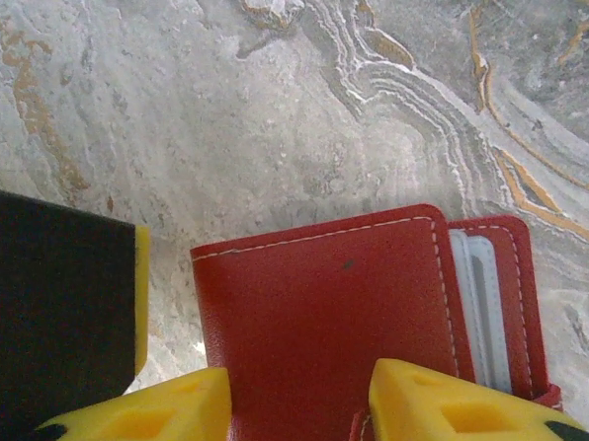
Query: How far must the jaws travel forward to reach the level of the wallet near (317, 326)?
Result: 6 mm
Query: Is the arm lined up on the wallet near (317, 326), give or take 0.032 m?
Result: Yes
